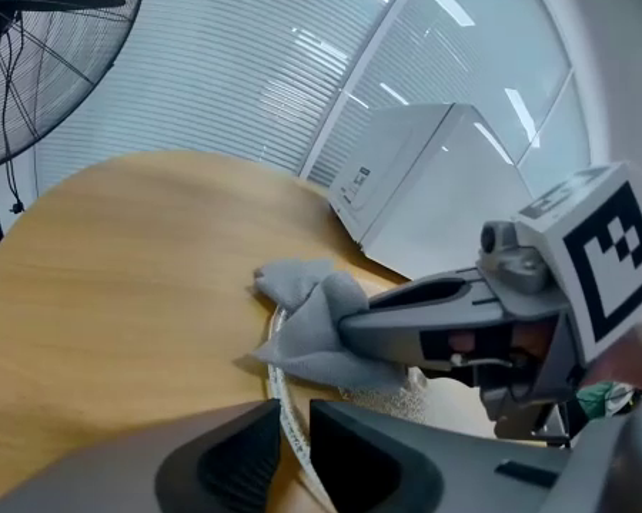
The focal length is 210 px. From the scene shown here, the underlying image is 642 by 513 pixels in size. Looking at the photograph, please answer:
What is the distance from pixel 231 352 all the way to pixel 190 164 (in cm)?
39.5

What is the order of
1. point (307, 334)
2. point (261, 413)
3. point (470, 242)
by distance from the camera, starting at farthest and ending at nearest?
1. point (470, 242)
2. point (307, 334)
3. point (261, 413)

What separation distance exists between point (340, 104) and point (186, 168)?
2.013ft

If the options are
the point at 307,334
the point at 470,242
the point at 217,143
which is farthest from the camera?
the point at 217,143

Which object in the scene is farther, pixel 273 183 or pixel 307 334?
pixel 273 183

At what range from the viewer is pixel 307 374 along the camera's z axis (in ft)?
0.363

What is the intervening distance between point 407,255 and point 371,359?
22.0cm

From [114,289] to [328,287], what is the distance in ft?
0.469

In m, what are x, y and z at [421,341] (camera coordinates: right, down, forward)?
(0.055, 0.043, 0.105)

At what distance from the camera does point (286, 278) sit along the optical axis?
168 mm

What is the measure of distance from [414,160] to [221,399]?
1.041 feet

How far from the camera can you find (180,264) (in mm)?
145

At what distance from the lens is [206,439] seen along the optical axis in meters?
0.048

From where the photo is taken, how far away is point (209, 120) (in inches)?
24.50

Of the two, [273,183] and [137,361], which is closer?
[137,361]

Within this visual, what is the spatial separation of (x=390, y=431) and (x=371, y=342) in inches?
2.65

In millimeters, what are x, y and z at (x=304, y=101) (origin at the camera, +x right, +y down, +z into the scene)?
(-42, -534, 685)

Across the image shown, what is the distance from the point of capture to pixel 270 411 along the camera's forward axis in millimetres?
78

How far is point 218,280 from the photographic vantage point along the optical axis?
154 mm

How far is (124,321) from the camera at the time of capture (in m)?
0.085

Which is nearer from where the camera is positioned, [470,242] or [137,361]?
[137,361]

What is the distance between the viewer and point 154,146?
1.950 feet

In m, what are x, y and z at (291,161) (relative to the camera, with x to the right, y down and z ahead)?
(-0.102, -0.356, 0.788)
